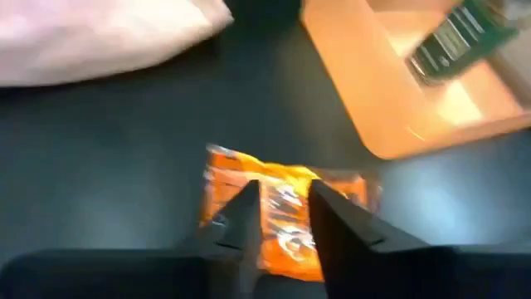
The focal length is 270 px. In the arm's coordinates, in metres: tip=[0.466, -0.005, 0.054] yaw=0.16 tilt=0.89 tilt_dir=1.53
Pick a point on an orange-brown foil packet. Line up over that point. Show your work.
Orange-brown foil packet: pixel (288, 258)
Going straight down, the gripper lands at: (264, 218)
Offset right in the picture ≈ 0.014 m
Offset up in the picture ≈ -0.019 m
Picture right, in the arm's axes = (cos(yaw), sin(yaw)) = (cos(0.16), sin(0.16)) = (0.987, 0.159)
Picture up, in the arm's axes = (-sin(yaw), cos(yaw)) = (-0.159, 0.987)
Move = offset right × picture right + offset up × picture up = 0.014 × (0.987, 0.159) + (-0.019) × (-0.159, 0.987) = (0.017, -0.017) m
New position = tip + move = (0.466, -0.005) + (0.017, -0.017) = (0.483, -0.022) m
Length of the move = √(0.017² + (-0.017)²) = 0.024 m
Lined up before moving (within 0.02 m)? 0.024 ≥ 0.02, so no
